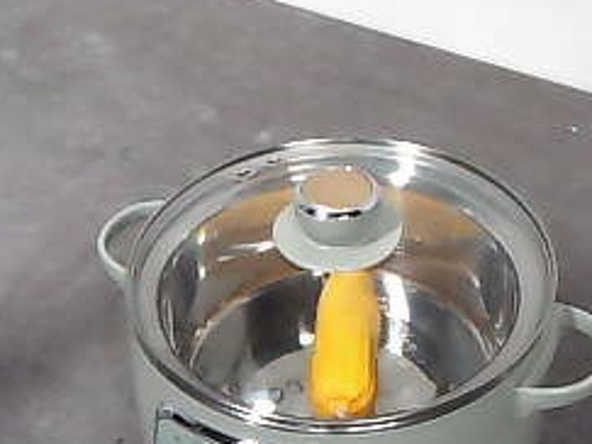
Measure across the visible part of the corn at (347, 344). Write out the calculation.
Actual span ≈ 3.8 cm
Edge pixels: (311, 342), (377, 347)
Span in pixels = sqrt((377 - 311)^2 + (347 - 342)^2) = 66 px
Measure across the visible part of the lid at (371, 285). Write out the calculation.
Actual span ≈ 23.3 cm
Edge pixels: (132, 285), (554, 285)
Span in pixels = 554 - 132 = 422 px
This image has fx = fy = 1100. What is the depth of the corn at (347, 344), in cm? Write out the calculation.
Depth = focal length * actual span / span in pixels = 1100 * 3.8 / 66 = 63.3 cm
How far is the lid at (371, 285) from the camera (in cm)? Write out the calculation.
Depth = focal length * actual span / span in pixels = 1100 * 23.3 / 422 = 60.7 cm
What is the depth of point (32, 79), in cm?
101.9
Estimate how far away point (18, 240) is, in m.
0.86
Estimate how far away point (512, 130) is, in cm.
91.8
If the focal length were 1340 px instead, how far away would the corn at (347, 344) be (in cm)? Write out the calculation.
Depth = focal length * actual span / span in pixels = 1340 * 3.8 / 66 = 77.2 cm
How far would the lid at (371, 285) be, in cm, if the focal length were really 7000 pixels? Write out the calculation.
Depth = focal length * actual span / span in pixels = 7000 * 23.3 / 422 = 386.5 cm
